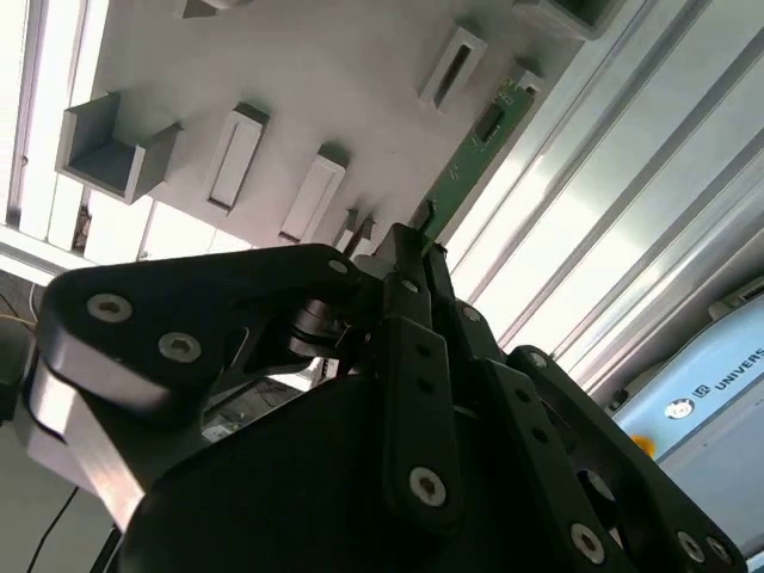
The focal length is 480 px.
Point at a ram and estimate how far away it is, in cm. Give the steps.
Pixel: (478, 148)
Edge pixels: (435, 210), (521, 89)
Span in the image = √((521 − 435)² + (210 − 89)²) = 148 px
Actual span ≈ 4.6 cm
Depth = focal length × actual span / span in the image = 480 × 4.6 / 148 = 14.9 cm
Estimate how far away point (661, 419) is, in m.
0.31
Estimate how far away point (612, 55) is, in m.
0.23
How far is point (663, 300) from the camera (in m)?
0.31
